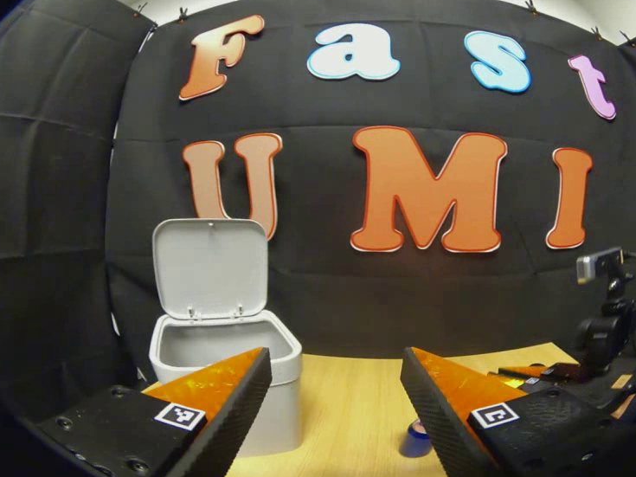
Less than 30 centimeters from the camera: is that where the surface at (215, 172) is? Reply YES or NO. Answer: NO
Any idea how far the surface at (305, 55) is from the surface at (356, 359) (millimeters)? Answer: Somewhere around 1060 millimeters.
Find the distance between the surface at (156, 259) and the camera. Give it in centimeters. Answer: About 43.9 centimeters from the camera.
